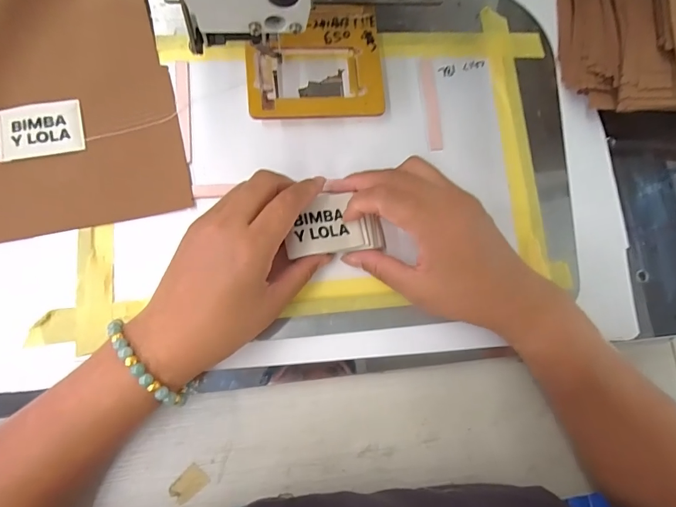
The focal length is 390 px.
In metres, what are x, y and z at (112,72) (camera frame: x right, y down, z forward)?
(-0.176, -0.141, 0.304)

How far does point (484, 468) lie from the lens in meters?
0.300

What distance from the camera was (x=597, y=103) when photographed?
34.9 cm

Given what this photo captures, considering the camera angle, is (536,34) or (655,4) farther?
(536,34)

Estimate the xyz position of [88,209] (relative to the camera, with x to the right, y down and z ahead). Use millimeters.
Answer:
(-183, -32, 286)

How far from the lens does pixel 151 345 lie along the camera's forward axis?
22.7cm

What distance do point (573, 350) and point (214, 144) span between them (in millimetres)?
298

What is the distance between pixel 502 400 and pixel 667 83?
0.913 feet

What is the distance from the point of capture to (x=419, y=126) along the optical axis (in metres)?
0.330

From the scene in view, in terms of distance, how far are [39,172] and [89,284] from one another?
0.092 metres

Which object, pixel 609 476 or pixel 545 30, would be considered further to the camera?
pixel 545 30

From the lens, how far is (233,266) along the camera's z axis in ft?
0.730

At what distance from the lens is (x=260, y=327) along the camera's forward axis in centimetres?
25.7

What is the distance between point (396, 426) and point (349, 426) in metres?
0.037

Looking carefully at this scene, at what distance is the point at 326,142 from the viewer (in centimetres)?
31.8

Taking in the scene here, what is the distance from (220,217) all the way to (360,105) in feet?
0.478

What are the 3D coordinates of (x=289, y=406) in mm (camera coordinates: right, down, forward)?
(-37, 116, 296)

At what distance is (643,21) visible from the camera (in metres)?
0.298

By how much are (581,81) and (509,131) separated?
70 millimetres

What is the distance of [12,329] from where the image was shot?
11.75 inches

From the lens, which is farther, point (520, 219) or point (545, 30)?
point (545, 30)
